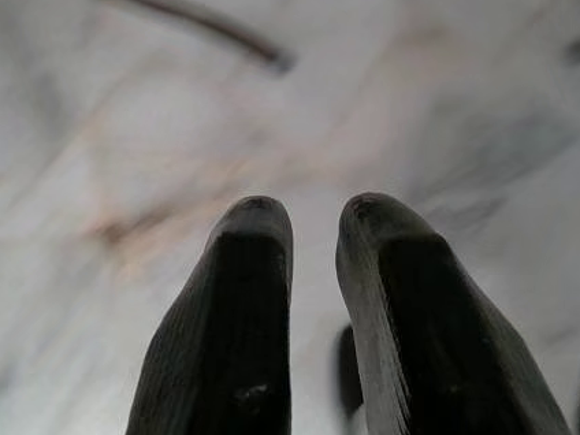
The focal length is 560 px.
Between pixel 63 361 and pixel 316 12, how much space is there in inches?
22.22

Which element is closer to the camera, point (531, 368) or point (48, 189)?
point (531, 368)

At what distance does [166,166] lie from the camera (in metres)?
0.709

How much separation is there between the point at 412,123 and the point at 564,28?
0.264m

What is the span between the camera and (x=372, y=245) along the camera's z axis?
7.6 cm

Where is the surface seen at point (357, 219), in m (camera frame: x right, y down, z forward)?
(0.011, 0.000, 0.087)

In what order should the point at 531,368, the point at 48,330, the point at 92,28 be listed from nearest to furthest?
the point at 531,368, the point at 48,330, the point at 92,28

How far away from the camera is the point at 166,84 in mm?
740

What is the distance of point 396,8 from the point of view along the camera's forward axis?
2.540 feet

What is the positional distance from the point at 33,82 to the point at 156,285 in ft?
1.129

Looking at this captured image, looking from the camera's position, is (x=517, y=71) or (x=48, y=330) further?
(x=517, y=71)

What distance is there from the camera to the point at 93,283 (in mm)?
685

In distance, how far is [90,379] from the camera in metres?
0.666

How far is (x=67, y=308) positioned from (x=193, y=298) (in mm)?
669

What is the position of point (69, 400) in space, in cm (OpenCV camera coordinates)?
(-26.0, 21.4, 66.4)

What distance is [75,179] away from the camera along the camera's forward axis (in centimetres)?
72.0

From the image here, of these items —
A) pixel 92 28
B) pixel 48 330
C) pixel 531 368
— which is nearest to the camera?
pixel 531 368

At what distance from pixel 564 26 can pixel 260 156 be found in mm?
471

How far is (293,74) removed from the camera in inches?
29.69

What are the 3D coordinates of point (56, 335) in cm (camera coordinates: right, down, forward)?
(-28.2, 14.3, 67.7)

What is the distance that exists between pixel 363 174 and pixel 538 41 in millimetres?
323

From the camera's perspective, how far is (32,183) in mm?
728

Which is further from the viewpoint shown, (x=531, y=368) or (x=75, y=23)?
(x=75, y=23)
